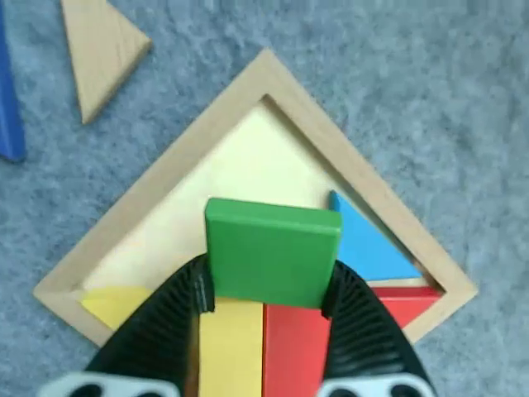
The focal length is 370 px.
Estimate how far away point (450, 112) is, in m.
0.134
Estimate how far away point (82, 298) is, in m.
0.135
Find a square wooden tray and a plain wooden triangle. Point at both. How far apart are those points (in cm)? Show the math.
Square wooden tray: at (322, 124), depth ≈ 12.4 cm
Plain wooden triangle: at (97, 50), depth ≈ 11.4 cm
Difference in the image plane ≈ 7.3 cm
Depth difference = 12.4 - 11.4 = 1.0 cm
Total distance = √(difference in the image plane² + depth difference²) = √(7.3² + 1.0²) = 7.4 cm
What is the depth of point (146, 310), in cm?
9.4
